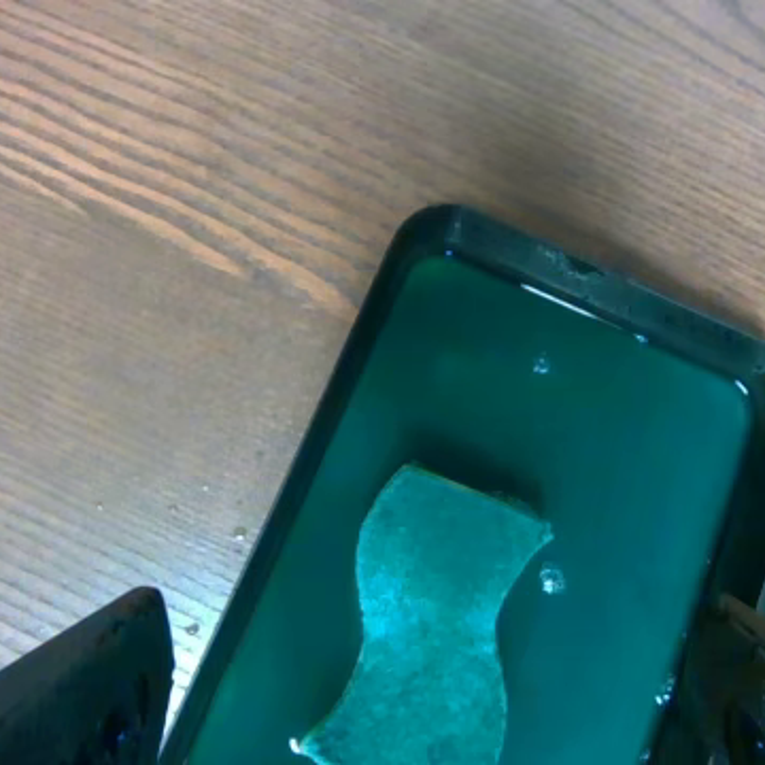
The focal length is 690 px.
forward gripper travel left to the green sponge: 14 cm.
